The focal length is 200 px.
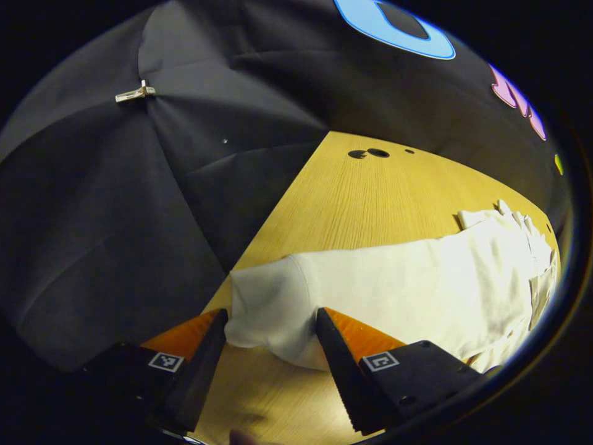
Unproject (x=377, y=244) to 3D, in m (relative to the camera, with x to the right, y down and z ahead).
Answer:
(0.088, 0.026, 0.201)

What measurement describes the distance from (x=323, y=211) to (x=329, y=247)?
0.064 meters

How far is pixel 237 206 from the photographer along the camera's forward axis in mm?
552

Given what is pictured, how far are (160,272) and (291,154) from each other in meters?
0.519

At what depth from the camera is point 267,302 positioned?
5.34 inches

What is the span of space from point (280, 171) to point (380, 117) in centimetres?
34.4

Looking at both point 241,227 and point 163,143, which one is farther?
point 241,227

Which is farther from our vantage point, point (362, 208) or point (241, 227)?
point (241, 227)

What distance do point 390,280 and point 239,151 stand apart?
493 millimetres

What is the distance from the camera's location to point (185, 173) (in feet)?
1.447

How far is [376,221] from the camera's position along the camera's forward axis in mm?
231

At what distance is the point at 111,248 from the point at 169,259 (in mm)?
166

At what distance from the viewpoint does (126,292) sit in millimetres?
327

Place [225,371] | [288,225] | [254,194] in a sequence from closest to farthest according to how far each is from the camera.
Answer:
[225,371], [288,225], [254,194]

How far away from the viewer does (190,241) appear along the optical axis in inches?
19.00

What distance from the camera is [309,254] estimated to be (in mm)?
174

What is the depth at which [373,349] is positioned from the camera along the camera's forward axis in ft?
0.251

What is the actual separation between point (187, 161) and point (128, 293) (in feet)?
1.376

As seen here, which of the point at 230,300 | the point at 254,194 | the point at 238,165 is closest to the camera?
the point at 230,300

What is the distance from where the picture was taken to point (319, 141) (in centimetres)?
55.2

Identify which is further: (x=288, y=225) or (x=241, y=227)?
(x=241, y=227)

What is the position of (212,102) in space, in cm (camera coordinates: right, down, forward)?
(-19.5, -34.1, 37.3)

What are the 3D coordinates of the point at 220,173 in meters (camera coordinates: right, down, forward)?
(-0.201, -0.150, 0.490)
